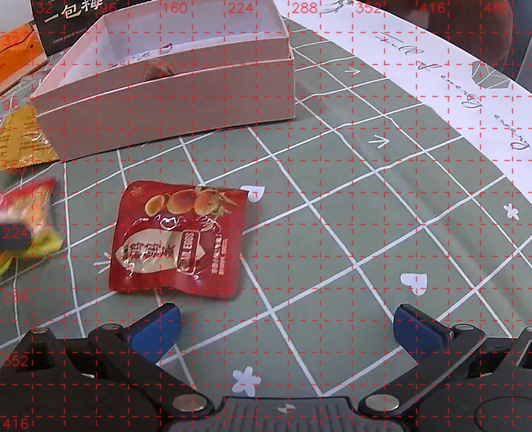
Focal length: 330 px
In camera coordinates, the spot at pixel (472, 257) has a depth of 16.0 centimeters.
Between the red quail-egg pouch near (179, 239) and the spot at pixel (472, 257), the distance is 16.4 centimeters.
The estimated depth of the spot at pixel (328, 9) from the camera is 40.4 centimeters.
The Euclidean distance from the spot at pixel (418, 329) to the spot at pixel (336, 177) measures 12.0 centimeters.
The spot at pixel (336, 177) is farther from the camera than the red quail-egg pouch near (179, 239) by 3.7 centimeters.
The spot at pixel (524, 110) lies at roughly 23.6 centimeters from the camera.
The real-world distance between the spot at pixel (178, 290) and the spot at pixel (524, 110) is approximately 34.2 centimeters.
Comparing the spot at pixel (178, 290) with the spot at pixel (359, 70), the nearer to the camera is the spot at pixel (178, 290).
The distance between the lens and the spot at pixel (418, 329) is 10.1 centimeters.
